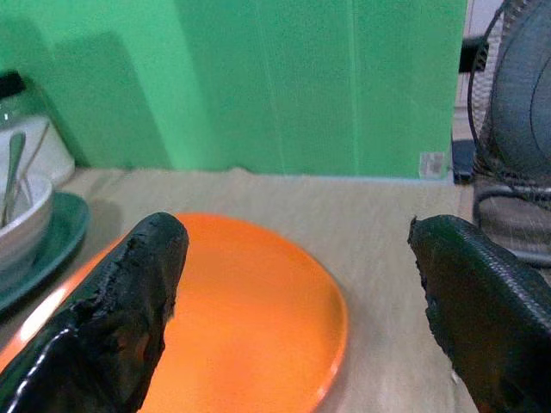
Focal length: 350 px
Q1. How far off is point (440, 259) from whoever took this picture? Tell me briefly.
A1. About 0.083 meters from the camera.

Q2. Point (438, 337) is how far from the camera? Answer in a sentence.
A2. I'd estimate 0.085 meters.

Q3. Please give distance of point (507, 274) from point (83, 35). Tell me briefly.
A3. About 0.474 meters.

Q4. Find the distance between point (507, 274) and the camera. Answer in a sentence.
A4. It's roughly 0.065 meters from the lens.

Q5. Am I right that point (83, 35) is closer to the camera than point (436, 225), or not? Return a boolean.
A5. false

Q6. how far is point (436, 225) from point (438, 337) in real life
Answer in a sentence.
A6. The distance is about 0.028 meters.

